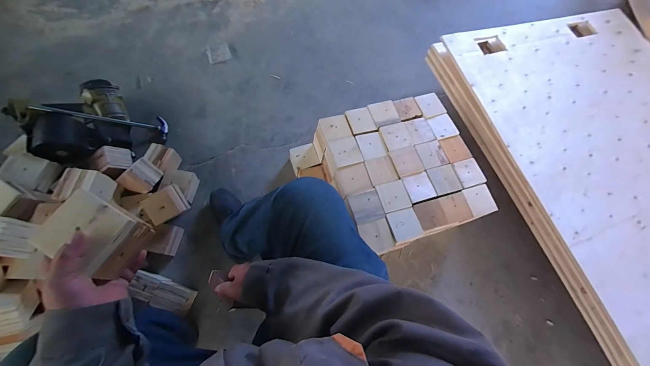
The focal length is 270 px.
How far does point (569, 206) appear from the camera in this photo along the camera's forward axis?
962mm

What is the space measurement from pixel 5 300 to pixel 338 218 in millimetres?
777

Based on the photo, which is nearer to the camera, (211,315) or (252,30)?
(211,315)

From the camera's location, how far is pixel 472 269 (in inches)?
41.29

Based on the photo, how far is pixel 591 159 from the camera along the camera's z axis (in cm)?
105.6

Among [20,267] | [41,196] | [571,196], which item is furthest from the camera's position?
[571,196]

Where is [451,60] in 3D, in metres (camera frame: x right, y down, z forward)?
(0.532, -0.516, 1.151)

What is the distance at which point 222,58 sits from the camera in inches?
49.58

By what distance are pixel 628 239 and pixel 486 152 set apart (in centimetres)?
53.8

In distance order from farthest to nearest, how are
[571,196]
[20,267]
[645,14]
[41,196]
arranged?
[645,14]
[571,196]
[41,196]
[20,267]

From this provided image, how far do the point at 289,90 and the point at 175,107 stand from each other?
47.6 cm

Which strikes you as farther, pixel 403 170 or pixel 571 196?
pixel 571 196

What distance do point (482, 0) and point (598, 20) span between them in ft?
1.862

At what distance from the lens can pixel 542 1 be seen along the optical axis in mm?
1644

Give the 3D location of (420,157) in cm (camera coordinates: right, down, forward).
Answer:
(31.1, -8.5, 89.4)

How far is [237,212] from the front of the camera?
0.834 m

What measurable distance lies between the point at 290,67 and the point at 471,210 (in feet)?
3.203

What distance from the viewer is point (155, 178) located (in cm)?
89.4

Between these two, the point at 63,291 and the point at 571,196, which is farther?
the point at 571,196

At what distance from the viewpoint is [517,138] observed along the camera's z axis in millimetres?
1029

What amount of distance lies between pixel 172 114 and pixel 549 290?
5.315 feet

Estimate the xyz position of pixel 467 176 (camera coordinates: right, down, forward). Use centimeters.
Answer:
(46.7, -2.3, 90.0)

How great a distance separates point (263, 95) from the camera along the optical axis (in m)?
1.205
